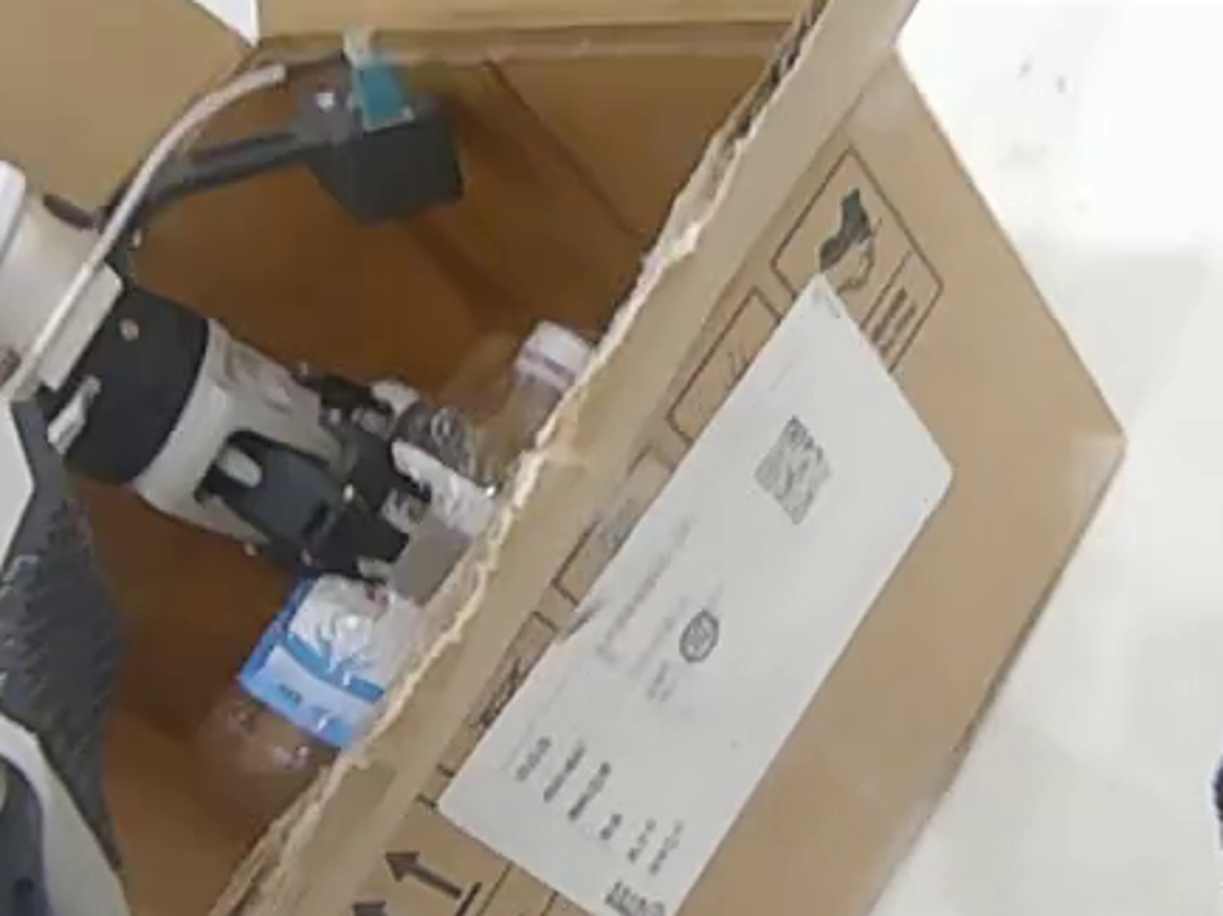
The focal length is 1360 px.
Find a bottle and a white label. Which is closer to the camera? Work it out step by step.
Bottle: at (336, 652), depth ≈ 38.1 cm
White label: at (624, 753), depth ≈ 27.1 cm
Comparison: 27.1 < 38.1
Answer: white label
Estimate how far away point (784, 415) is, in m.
0.28
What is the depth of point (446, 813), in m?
0.24
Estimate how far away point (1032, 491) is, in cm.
34.5
